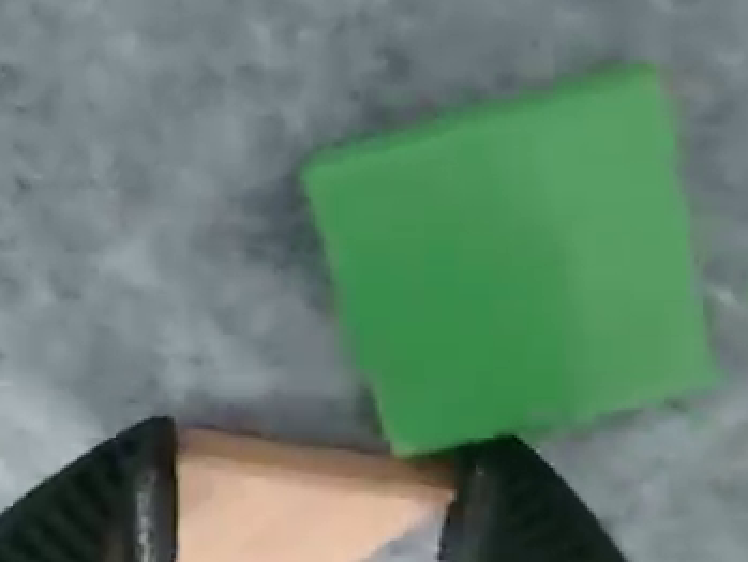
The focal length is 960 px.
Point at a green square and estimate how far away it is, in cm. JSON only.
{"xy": [506, 241], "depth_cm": 9.4}
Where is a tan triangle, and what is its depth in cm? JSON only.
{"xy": [279, 520], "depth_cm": 11.3}
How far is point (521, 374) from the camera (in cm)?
9.9
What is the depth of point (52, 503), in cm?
10.6
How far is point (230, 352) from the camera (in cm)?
10.9
